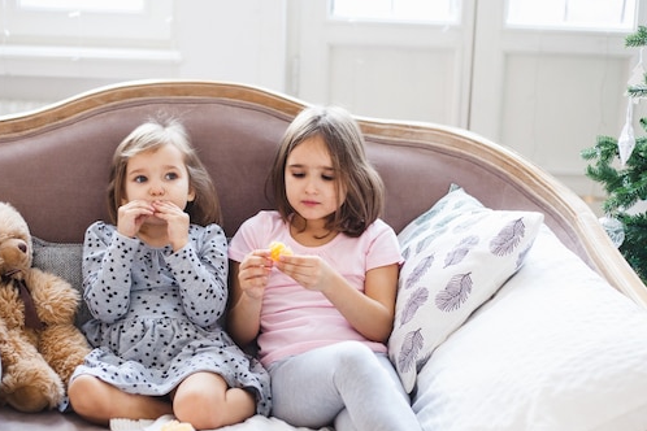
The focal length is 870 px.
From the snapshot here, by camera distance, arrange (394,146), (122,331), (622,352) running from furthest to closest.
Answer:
(394,146) → (122,331) → (622,352)

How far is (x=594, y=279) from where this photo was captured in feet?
5.28

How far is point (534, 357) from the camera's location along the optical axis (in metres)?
1.44

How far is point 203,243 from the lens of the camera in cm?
184

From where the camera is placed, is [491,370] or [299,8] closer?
[491,370]

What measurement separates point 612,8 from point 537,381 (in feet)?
6.36

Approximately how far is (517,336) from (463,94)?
1.53 metres

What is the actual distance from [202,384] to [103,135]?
698mm

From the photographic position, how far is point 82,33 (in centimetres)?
273

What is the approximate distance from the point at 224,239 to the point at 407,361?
1.58 feet

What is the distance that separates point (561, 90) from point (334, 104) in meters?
0.78

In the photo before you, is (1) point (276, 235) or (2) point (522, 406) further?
(1) point (276, 235)

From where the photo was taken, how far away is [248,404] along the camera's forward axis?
1.63 metres

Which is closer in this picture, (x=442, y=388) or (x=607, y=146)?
(x=442, y=388)

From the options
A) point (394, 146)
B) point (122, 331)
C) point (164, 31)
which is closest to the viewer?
point (122, 331)

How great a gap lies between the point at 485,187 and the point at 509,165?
0.25 ft

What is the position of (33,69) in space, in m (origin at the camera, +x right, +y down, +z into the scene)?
(-0.89, -0.45, 2.65)

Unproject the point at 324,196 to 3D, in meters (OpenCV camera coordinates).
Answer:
(0.00, -0.04, 1.83)

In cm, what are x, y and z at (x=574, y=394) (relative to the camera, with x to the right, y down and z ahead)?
(39, 28, 136)

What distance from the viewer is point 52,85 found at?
2.70 m

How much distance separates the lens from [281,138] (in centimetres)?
202

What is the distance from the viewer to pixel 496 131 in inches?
117

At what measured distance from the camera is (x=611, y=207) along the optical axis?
2.21m
